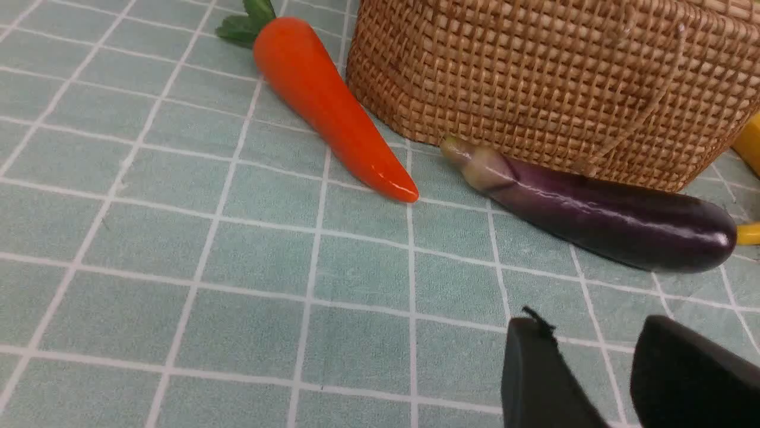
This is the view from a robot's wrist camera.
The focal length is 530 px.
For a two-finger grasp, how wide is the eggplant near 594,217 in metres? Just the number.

0.040

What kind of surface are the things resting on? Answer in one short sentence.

They are on a pale blue-green surface with a grid of white lines.

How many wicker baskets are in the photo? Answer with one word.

One

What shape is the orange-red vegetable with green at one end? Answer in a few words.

Long and tapered to a tip

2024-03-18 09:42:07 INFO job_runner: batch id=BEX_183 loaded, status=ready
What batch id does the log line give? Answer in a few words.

BEX_183

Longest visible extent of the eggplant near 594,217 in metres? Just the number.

0.153

